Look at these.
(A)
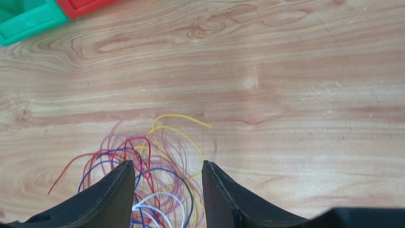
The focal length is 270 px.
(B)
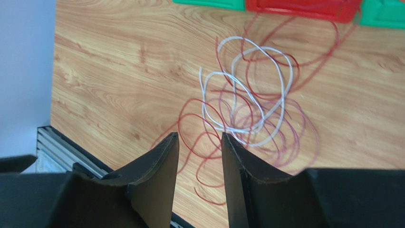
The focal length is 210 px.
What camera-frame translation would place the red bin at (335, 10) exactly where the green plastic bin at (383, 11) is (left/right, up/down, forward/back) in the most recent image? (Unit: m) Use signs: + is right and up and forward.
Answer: [+0.031, -0.011, -0.020]
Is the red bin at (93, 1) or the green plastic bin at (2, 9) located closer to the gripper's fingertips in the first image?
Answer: red bin
